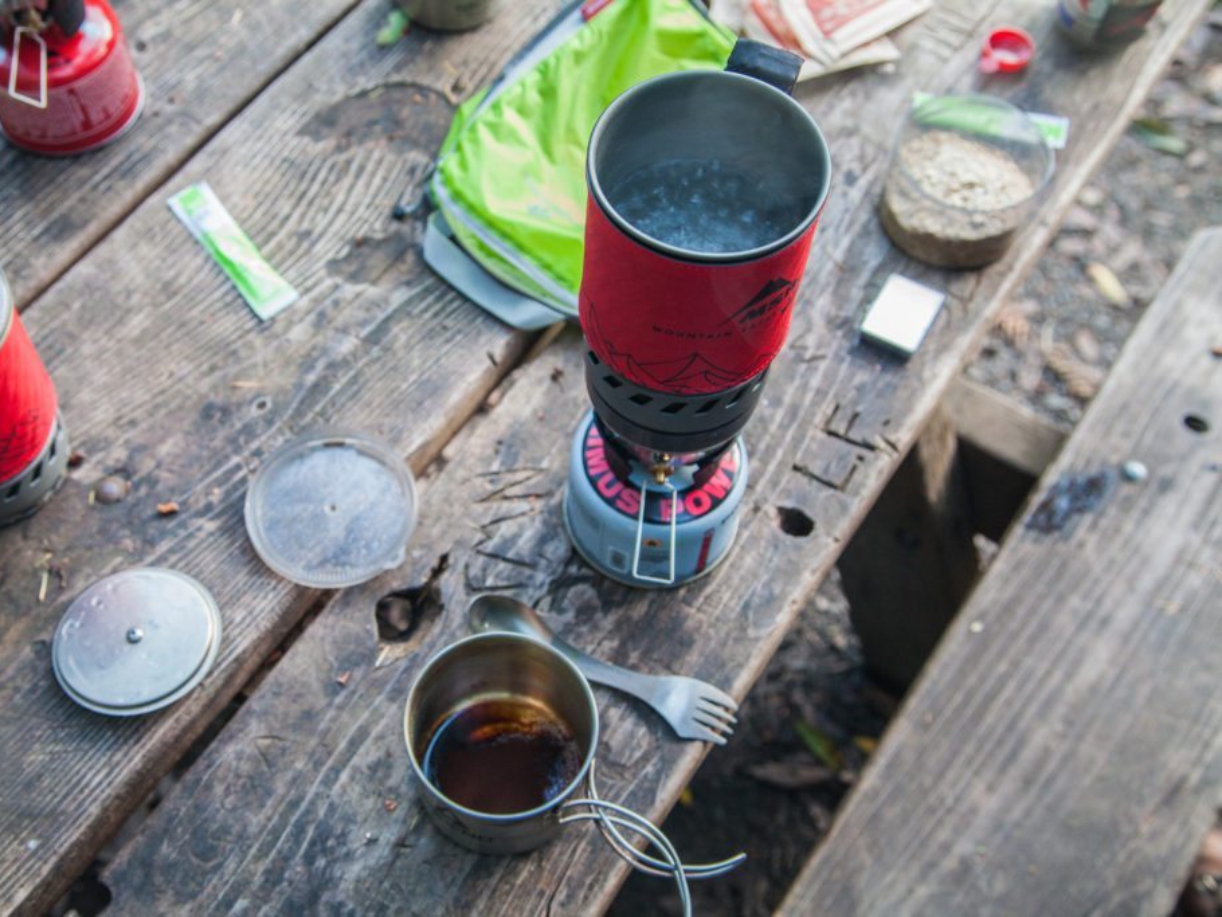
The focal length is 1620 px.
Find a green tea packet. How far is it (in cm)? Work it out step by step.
Location: (993, 121)
Opposite edges: (912, 105), (1068, 132)
Size in the image = √((1068 - 912)² + (132 - 105)²) = 158 px
Physical size ≈ 10.2 cm
Distance = focal length × physical size / size in the image = 1620 × 10.2 / 158 = 104.6 cm
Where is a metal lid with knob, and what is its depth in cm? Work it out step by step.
Location: (136, 641)
Opposite edges: (58, 678), (215, 604)
Size in the image = √((215 - 58)² + (678 - 604)²) = 174 px
Physical size ≈ 9.4 cm
Distance = focal length × physical size / size in the image = 1620 × 9.4 / 174 = 87.5 cm
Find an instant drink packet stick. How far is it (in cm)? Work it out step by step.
Location: (232, 250)
Opposite edges: (183, 191), (282, 308)
Size in the image = √((282 - 183)² + (308 - 191)²) = 153 px
Physical size ≈ 9.4 cm
Distance = focal length × physical size / size in the image = 1620 × 9.4 / 153 = 99.5 cm
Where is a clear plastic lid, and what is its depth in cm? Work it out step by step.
Location: (331, 510)
Opposite edges: (247, 524), (414, 497)
Size in the image = √((414 - 247)² + (524 - 497)²) = 169 px
Physical size ≈ 9.5 cm
Distance = focal length × physical size / size in the image = 1620 × 9.5 / 169 = 91.1 cm
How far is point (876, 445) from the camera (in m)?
0.93
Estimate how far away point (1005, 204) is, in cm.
98.4
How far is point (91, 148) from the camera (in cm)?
103.0
